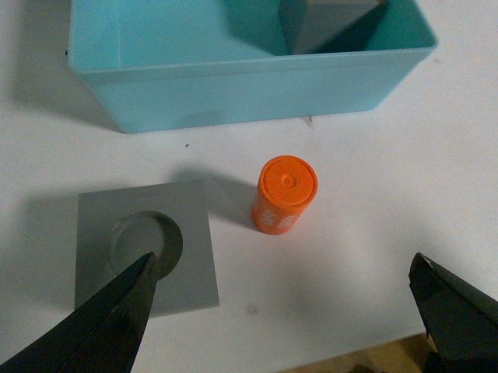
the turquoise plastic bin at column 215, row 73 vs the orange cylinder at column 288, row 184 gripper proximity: orange cylinder
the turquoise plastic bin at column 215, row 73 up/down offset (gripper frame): up 0.026 m
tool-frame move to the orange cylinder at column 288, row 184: right 0.021 m; down 0.043 m; forward 0.126 m
